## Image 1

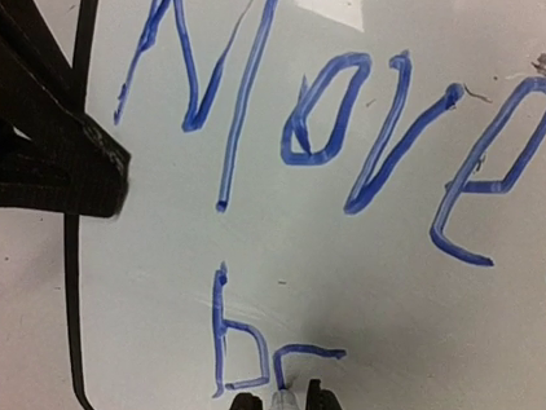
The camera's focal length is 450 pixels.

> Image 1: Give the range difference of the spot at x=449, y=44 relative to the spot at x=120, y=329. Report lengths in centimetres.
-6.2
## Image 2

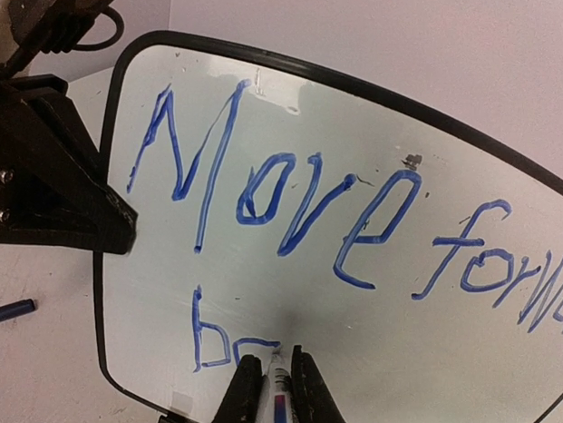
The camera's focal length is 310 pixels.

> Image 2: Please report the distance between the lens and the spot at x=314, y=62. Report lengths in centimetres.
49.0
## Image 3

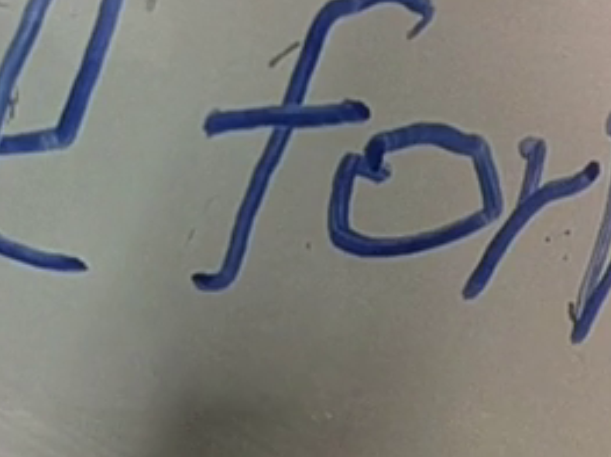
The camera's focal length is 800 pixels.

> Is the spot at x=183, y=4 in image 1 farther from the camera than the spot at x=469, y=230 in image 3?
No
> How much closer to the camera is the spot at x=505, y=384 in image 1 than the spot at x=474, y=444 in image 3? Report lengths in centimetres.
2.5
